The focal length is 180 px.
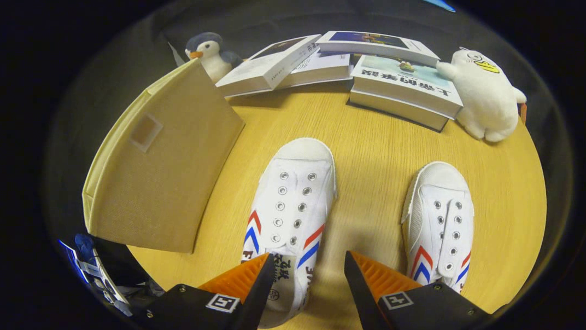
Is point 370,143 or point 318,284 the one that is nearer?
point 318,284

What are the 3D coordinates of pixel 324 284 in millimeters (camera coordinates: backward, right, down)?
(-152, 31, 148)

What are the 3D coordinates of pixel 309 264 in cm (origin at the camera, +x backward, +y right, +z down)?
(-12.8, 1.2, 9.4)

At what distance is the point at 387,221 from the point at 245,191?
193 millimetres

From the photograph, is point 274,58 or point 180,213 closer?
point 180,213

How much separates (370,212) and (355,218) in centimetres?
2.0

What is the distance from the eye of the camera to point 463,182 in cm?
12.9

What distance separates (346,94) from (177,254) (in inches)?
17.42

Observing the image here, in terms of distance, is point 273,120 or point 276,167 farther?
point 273,120

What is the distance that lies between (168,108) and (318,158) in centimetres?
19.1

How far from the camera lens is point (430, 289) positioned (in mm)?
48

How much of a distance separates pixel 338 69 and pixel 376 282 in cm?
32.2

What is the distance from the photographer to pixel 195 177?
230 mm

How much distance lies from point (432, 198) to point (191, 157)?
0.949 ft

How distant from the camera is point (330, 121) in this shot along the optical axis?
279 millimetres

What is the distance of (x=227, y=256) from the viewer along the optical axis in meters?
0.200

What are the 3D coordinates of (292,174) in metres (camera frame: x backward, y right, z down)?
(-0.187, -0.001, 0.012)

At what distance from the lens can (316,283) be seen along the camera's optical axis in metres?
0.156

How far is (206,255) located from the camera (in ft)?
0.681

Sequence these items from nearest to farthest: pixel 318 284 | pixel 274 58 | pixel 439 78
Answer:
pixel 318 284 → pixel 439 78 → pixel 274 58

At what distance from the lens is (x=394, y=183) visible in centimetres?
19.5

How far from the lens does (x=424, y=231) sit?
11.9 centimetres

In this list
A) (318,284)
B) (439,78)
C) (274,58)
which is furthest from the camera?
(274,58)
